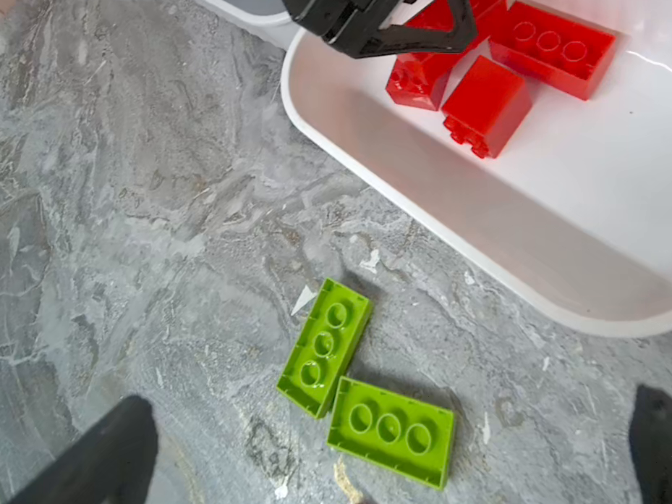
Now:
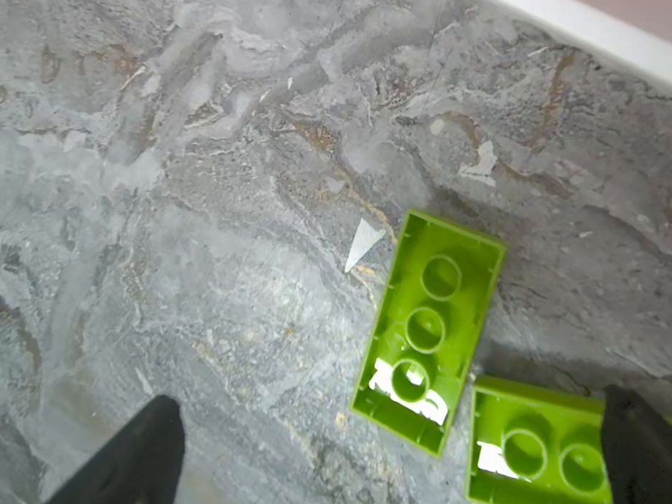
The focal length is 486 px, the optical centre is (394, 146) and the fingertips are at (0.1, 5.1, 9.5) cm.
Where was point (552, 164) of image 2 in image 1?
[404, 264]
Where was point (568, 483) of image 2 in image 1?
[380, 436]
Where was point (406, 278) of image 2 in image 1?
[319, 315]
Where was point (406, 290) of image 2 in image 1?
[317, 322]
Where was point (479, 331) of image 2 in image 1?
[352, 350]
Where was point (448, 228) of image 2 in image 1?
[344, 288]
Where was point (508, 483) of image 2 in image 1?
[350, 436]
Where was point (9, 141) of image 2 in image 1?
[119, 220]
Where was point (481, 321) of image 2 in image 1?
[354, 344]
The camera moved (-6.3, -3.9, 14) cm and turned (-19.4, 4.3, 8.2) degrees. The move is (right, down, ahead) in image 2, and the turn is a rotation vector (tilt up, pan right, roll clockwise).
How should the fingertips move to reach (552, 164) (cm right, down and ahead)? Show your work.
In image 1: (404, 264)
Lens distortion: small
Corrected for the turn = (404, 264) rotated by (19.4, -4.3, -8.2) degrees = (372, 98)
Shift in x = 372 - 552 = -180 px
Pixels from centre = 372 - 394 = -22 px
Depth = (focal length * move right - pixels from centre * move ahead) / shift = (486 * (-6.3) - (-22) * 14) / (-180) = (-3061.8 - (-308)) / (-180) = -2753.8 / (-180) = 15.3 cm
Right of the camera = (x - centre x) * depth / focal length = (552 - 394) * 15.3 / 486 = 5.0 cm
Down from the camera = (y - centre y) * depth / focal length = (164 - 146) * 15.3 / 486 = 0.6 cm
From the fingertips = (right, down, depth) - fingertips = (5.0, 0.6, 15.3) - (0.1, 5.1, 9.5) = (4.9, -4.5, 5.8) cm
If I closed now, would that point be between the fingertips? no
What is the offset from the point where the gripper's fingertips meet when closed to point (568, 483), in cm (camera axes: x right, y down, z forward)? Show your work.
In image 1: (380, 436)
Lens distortion: small
Corrected for the turn = (380, 436) rotated by (19.4, -4.3, -8.2) degrees = (373, 247)
Shift in y = 247 - 483 = -236 px
Pixels from centre = 247 - 146 = 101 px
Depth = (focal length * move down - pixels from centre * move ahead) / shift = (486 * (-3.9) - 101 * 14) / (-236) = (-1895.4 - 1414) / (-236) = -3309.4 / (-236) = 14.0 cm
Right of the camera ~ 5.1 cm
Down from the camera ~ 9.1 cm
From the fingertips = (right, down, depth) - fingertips = (5.1, 9.1, 14.0) - (0.1, 5.1, 9.5) = (5.0, 4.0, 4.5) cm
If I closed now, would that point be between the fingertips? no
